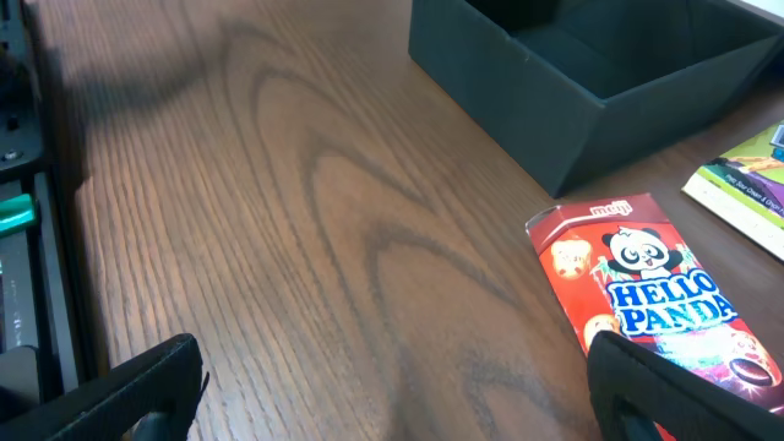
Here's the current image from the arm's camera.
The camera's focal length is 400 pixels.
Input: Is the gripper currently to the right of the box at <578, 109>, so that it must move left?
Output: No.
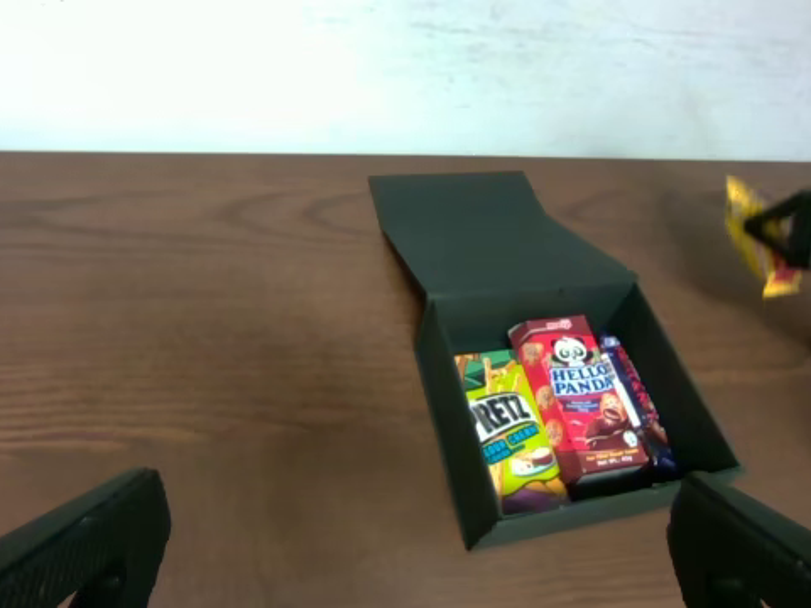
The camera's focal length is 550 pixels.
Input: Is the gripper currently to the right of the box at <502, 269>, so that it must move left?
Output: No.
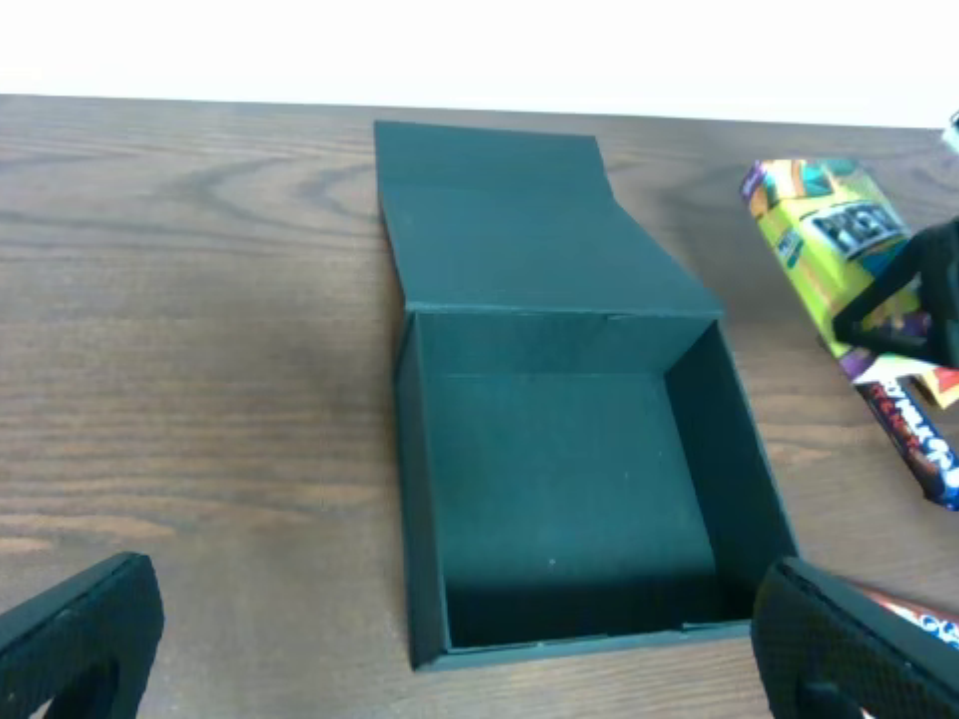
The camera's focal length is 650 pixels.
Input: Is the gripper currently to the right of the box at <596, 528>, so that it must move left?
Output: No.
